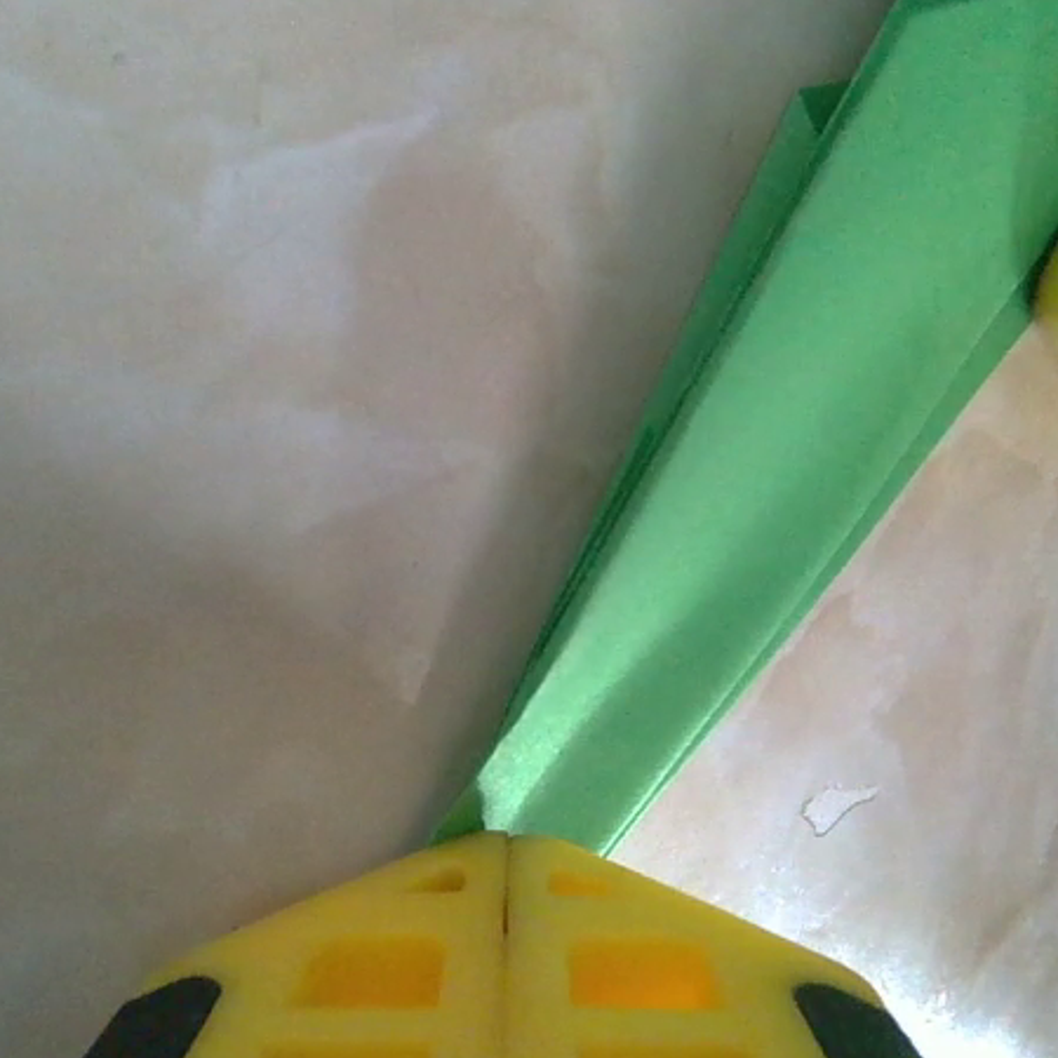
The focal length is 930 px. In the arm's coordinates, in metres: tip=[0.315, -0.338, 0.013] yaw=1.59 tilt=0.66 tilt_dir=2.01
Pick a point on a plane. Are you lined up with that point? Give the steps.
Plane: at (819, 424)
Going straight down, the gripper lands at: (495, 876)
Error right in the image: about 0.040 m
Error up in the image: about 0.045 m
Image right, in the arm's axes = (cos(yaw), sin(yaw)) = (cos(1.59), sin(1.59)) = (-0.019, 1.000)
Image up, in the arm's axes = (-sin(yaw), cos(yaw)) = (-1.000, -0.019)
Move = error right * image right + error up * image up = 0.040 * (-0.019, 1.000) + 0.045 * (-1.000, -0.019) = (-0.046, 0.039) m
Goal = tip + move = (0.315, -0.338) + (-0.046, 0.039) = (0.269, -0.299) m
Length of the move = sqrt((-0.046)^2 + 0.039^2) = 0.060 m
Lined up (within 0.02 m)? 0.060 >= 0.02, so no
